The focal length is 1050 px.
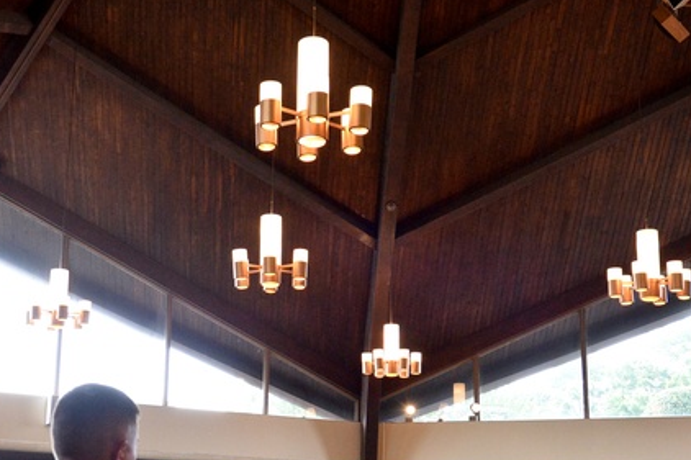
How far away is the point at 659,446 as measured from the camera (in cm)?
1334

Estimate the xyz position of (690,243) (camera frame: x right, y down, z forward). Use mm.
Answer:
(4439, 194, 13975)

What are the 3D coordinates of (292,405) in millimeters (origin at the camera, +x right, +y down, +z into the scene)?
(-718, 2348, 13885)

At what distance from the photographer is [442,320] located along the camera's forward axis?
45.5 ft

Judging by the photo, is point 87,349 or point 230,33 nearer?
point 230,33

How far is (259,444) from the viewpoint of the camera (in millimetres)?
13303

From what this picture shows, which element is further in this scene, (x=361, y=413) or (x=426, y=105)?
(x=361, y=413)

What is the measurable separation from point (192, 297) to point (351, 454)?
9.99ft

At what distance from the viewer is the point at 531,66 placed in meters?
11.4

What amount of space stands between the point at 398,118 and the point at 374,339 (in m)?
3.13

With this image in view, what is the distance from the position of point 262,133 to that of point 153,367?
22.6ft

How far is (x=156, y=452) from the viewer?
1259 centimetres

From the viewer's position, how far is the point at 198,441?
13.0 metres

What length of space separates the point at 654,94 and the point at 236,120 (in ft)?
15.3

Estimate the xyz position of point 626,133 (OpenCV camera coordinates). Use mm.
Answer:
(3132, -1062, 12176)

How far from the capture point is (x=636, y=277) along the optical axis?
9791 mm

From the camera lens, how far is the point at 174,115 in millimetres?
11465

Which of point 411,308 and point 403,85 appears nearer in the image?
point 403,85

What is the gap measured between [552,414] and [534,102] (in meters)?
4.45

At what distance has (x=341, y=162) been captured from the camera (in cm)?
1197

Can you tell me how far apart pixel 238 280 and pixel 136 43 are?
351cm
